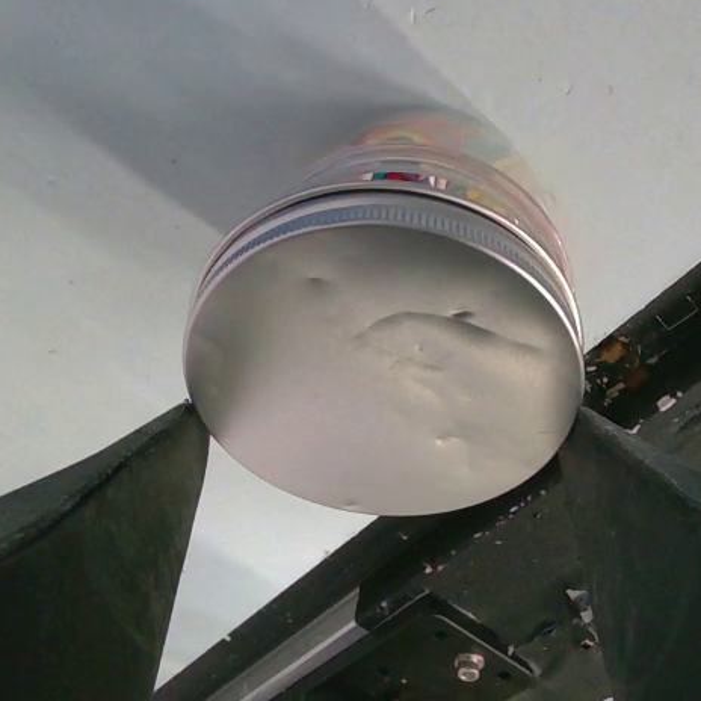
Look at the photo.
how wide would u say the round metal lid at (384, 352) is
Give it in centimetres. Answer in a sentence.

The round metal lid at (384, 352) is approximately 7.7cm in width.

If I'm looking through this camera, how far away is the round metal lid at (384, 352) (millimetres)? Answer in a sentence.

The depth of the round metal lid at (384, 352) is 126mm.

